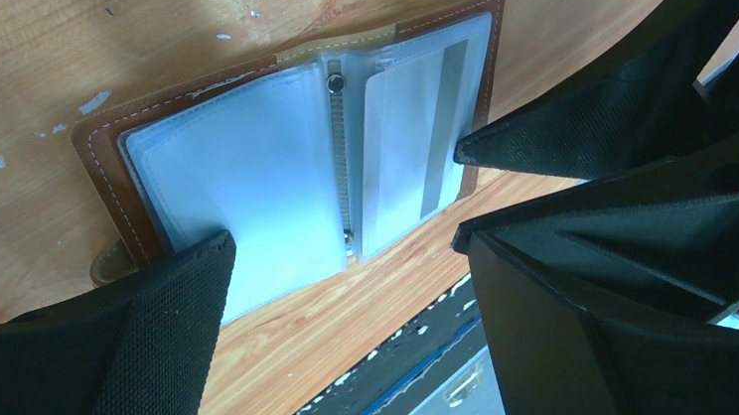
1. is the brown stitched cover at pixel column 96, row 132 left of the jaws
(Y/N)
Y
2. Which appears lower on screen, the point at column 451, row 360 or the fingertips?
the point at column 451, row 360
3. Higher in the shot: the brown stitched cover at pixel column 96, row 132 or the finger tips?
the brown stitched cover at pixel column 96, row 132
